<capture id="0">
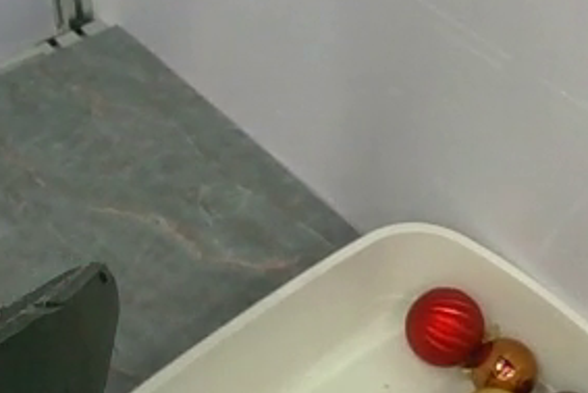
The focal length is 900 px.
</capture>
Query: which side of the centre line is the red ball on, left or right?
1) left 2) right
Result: 2) right
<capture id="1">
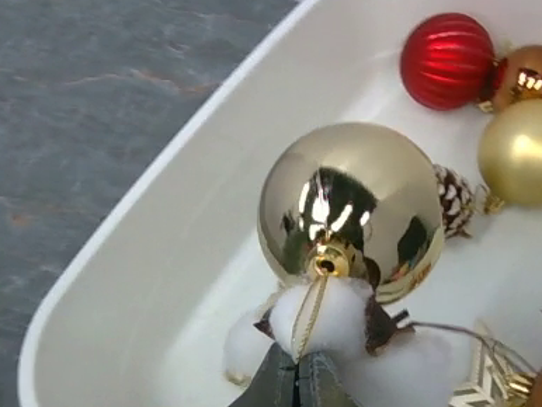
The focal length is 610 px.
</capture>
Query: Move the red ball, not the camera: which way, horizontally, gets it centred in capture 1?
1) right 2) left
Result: 2) left
